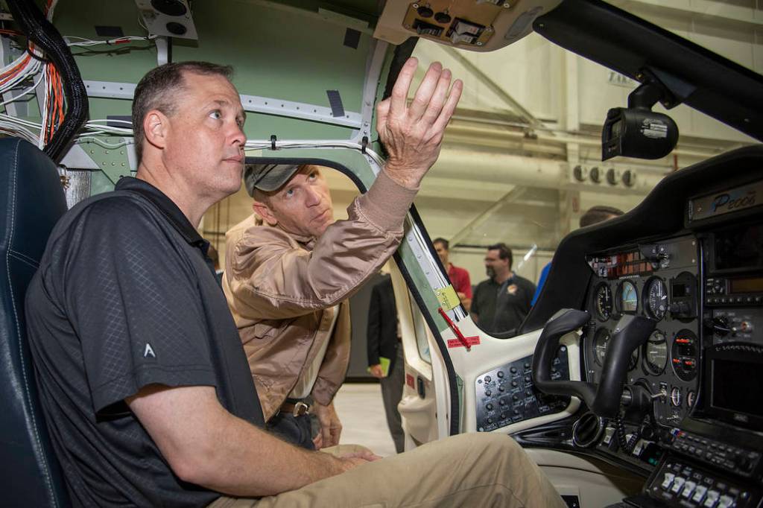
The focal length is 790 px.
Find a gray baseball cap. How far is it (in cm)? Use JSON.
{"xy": [267, 176], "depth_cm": 215.0}
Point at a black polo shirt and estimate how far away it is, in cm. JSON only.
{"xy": [129, 343], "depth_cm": 128.9}
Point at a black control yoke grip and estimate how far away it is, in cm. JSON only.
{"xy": [613, 360], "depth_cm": 178.6}
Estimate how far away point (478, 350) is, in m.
2.144
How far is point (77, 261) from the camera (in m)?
1.329
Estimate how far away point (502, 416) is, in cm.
212.2
